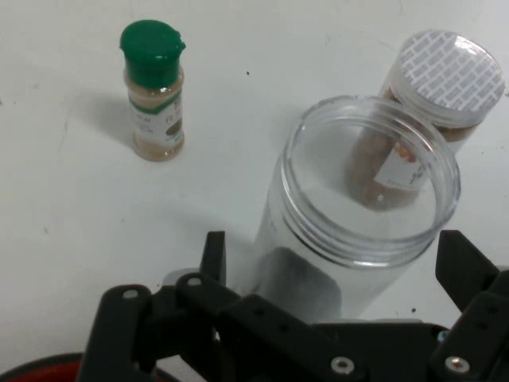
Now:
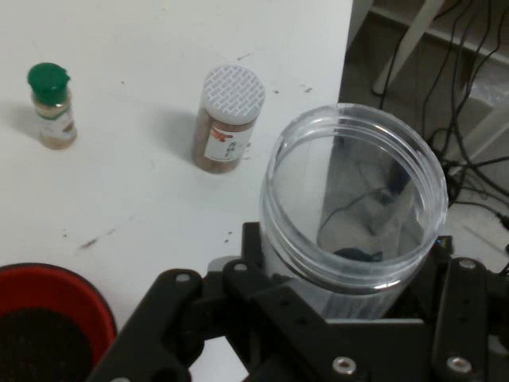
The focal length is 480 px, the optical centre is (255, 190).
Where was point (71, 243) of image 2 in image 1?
hidden
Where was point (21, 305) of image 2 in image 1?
out of view
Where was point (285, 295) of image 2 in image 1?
on the gripper
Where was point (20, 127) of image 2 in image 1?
[105, 127]
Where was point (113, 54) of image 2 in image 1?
[235, 37]
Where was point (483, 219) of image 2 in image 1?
out of view
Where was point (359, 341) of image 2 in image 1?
on the gripper
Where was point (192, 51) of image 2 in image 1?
[341, 36]
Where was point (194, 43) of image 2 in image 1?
[344, 26]
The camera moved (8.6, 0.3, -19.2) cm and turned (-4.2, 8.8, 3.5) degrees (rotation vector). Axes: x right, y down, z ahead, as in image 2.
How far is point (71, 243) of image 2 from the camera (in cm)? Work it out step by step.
Same point in image 1: hidden, so can't triangulate
Depth by eye: about 49.4 cm
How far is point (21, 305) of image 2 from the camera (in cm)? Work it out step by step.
Same point in image 1: out of view, so can't triangulate
Depth by eye: about 43.6 cm
